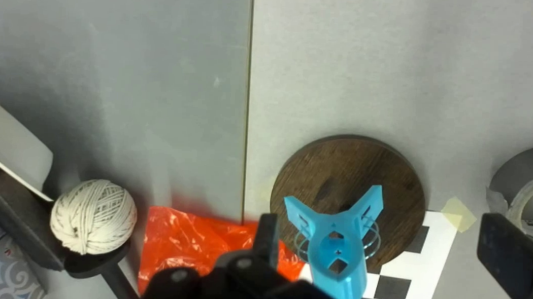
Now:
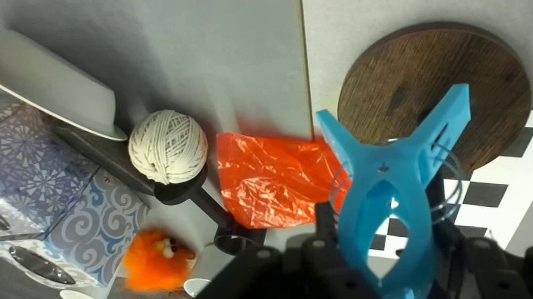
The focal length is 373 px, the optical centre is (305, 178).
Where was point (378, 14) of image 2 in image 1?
[309, 120]
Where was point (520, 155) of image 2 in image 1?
[419, 251]
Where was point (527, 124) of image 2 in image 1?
[423, 224]
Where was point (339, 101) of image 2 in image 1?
[274, 186]
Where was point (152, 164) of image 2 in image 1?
[74, 229]
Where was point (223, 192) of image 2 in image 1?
[141, 273]
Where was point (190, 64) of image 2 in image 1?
[138, 140]
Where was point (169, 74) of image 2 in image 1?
[114, 146]
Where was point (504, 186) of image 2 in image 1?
[408, 281]
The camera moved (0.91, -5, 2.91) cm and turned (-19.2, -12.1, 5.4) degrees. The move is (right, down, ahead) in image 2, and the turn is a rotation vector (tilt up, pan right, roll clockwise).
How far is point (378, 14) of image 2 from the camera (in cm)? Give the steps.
Same point in image 1: (309, 120)
Lens distortion: small
With the camera's turn undone = (309, 120) rotated by (19.2, 12.1, -5.4) degrees = (382, -29)
Disparity in y = -29 - 14 = -43 px
Pixels from centre = -29 - 178 = -207 px
Depth = (focal length * move down - pixels from centre * move ahead) / disparity = (373 * (-5) - (-207) * 2.91) / (-43) = (-1865 - (-602.37)) / (-43) = -1262.63 / (-43) = 29.4 cm
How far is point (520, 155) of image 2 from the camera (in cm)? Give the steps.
Same point in image 1: (419, 251)
Lens distortion: small
With the camera's turn undone = (419, 251) rotated by (19.2, 12.1, -5.4) degrees = (513, 109)
Disparity in y = 109 - 155 = -46 px
Pixels from centre = 109 - 178 = -69 px
Depth = (focal length * move down - pixels from centre * move ahead) / disparity = (373 * (-5) - (-69) * 2.91) / (-46) = (-1865 - (-200.79)) / (-46) = -1664.21 / (-46) = 36.2 cm
